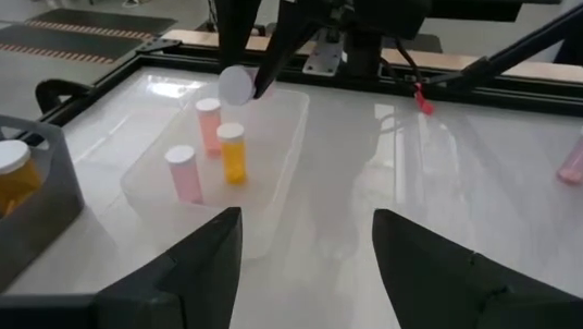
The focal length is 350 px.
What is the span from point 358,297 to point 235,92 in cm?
17.9

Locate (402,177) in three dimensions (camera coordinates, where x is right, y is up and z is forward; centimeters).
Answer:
(11.8, -1.3, 37.9)

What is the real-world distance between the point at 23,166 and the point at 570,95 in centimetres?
66.2

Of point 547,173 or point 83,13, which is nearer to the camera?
point 547,173

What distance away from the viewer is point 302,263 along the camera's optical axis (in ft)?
0.971

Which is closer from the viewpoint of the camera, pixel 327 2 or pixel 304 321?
pixel 327 2

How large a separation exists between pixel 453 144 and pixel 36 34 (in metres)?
3.610

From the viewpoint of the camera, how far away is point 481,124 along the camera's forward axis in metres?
0.458

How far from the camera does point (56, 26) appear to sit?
3.031 metres

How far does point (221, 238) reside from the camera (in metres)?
0.082

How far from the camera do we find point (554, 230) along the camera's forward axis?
0.326m

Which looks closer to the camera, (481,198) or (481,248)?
(481,248)

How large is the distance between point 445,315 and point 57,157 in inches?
12.81

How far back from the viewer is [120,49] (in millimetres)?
2669

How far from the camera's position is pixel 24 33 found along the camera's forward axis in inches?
114.96

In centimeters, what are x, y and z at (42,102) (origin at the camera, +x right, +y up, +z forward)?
(-35.3, 8.7, 48.0)

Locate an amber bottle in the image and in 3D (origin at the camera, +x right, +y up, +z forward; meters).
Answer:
(234, 153), at (-0.056, 0.011, 0.339)

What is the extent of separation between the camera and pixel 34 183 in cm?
30.2
